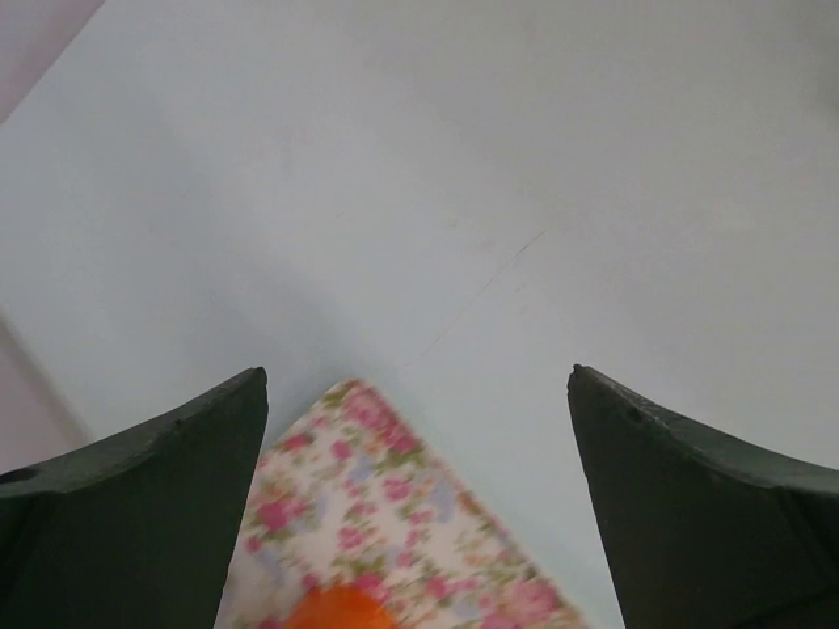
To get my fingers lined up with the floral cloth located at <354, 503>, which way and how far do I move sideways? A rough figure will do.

Approximately 5 centimeters to the left.

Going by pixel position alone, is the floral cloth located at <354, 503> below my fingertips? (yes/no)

Yes.

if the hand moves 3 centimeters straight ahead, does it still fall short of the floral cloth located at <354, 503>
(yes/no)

yes

